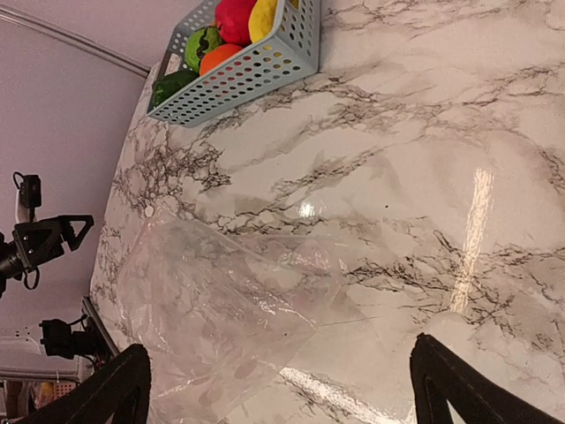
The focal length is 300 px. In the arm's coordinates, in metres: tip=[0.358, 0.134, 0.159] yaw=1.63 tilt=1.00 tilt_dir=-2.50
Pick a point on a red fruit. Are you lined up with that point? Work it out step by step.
Red fruit: pixel (232, 12)
Where the gripper would land if it went straight down: (408, 327)
Gap right in the image: about -0.124 m
Gap up in the image: about 0.366 m
Image right, in the arm's axes = (cos(yaw), sin(yaw)) = (cos(1.63), sin(1.63)) = (-0.059, 0.998)
Image up, in the arm's axes = (-sin(yaw), cos(yaw)) = (-0.998, -0.059)
Move = gap right * image right + gap up * image up = -0.124 * (-0.059, 0.998) + 0.366 * (-0.998, -0.059) = (-0.358, -0.145) m
New position = tip + move = (0.358, 0.134) + (-0.358, -0.145) = (0.000, -0.011) m
Distance to move = sqrt((-0.358)^2 + (-0.145)^2) = 0.386 m
Lined up (within 0.02 m)? 0.386 >= 0.02, so no
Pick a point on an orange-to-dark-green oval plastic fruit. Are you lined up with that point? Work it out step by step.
Orange-to-dark-green oval plastic fruit: pixel (207, 62)
Where the gripper would land if it went straight down: (408, 327)
Gap right in the image: about -0.177 m
Gap up in the image: about 0.315 m
Image right, in the arm's axes = (cos(yaw), sin(yaw)) = (cos(1.63), sin(1.63)) = (-0.059, 0.998)
Image up, in the arm's axes = (-sin(yaw), cos(yaw)) = (-0.998, -0.059)
Move = gap right * image right + gap up * image up = -0.177 * (-0.059, 0.998) + 0.315 * (-0.998, -0.059) = (-0.304, -0.195) m
New position = tip + move = (0.358, 0.134) + (-0.304, -0.195) = (0.054, -0.061) m
Distance to move = sqrt((-0.304)^2 + (-0.195)^2) = 0.361 m
Lined up (within 0.02 m)? 0.361 >= 0.02, so no
